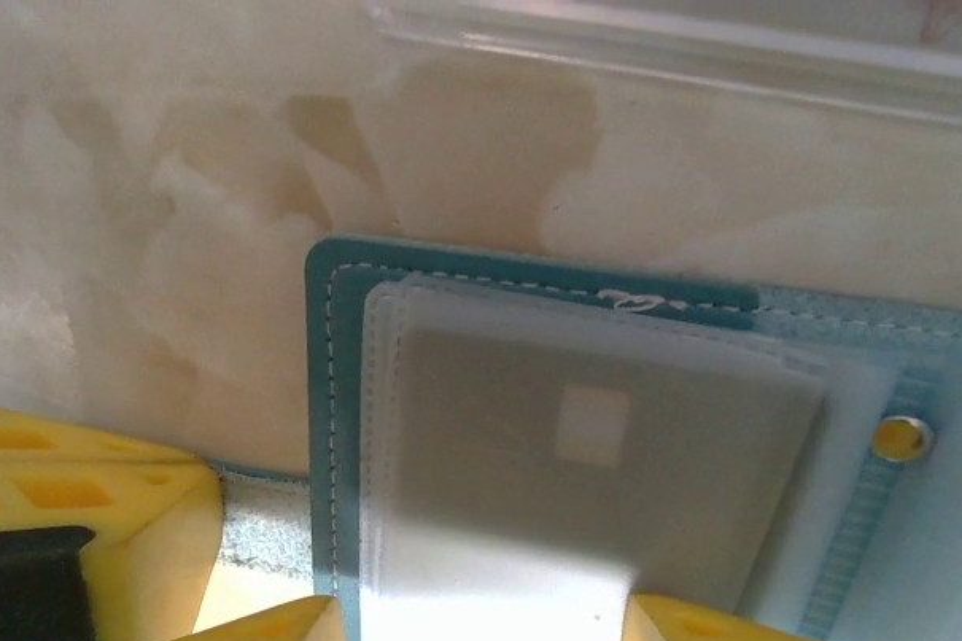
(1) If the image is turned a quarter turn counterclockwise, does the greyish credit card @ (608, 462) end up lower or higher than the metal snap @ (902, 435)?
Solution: Lower
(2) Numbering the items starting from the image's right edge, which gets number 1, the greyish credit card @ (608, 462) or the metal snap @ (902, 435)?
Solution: The metal snap
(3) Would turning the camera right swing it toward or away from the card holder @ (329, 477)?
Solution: Away from
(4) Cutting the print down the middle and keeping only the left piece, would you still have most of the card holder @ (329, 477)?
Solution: Yes
